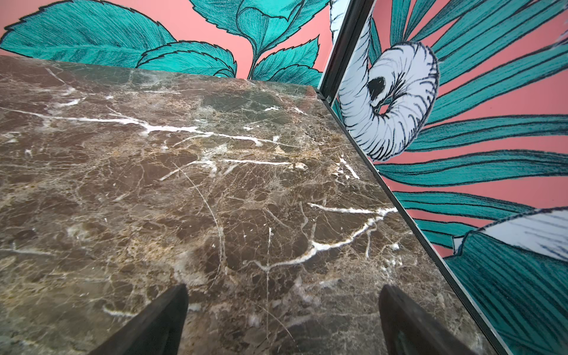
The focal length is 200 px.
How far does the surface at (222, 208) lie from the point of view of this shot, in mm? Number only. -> 196
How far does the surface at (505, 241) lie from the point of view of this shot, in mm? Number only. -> 215
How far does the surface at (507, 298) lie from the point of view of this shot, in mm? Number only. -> 216
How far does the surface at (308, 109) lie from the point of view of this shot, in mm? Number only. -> 355
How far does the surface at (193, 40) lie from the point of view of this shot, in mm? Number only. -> 348
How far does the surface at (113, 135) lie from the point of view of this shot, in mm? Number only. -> 223
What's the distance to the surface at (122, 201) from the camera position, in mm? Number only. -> 178
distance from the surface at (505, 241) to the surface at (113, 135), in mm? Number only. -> 446
